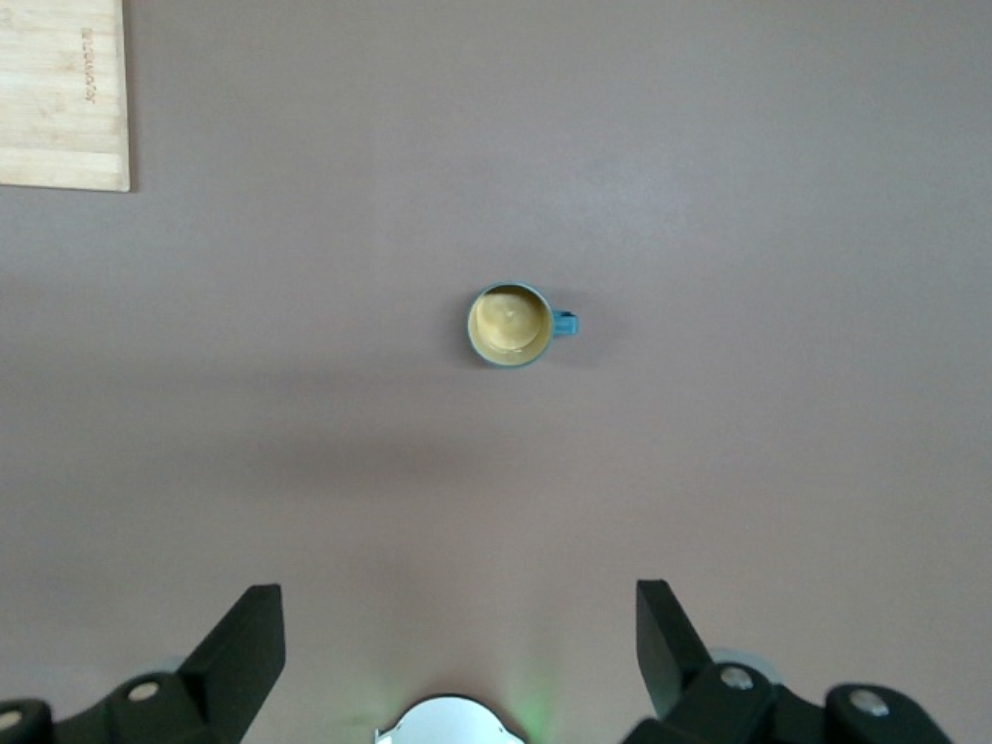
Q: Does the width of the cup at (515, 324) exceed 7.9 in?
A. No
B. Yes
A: A
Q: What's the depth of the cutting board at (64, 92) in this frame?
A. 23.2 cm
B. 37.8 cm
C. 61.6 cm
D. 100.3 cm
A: C
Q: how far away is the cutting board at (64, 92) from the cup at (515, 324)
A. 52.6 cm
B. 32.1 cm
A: A
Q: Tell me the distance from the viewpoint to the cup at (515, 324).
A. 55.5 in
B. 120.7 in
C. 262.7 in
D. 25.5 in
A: D
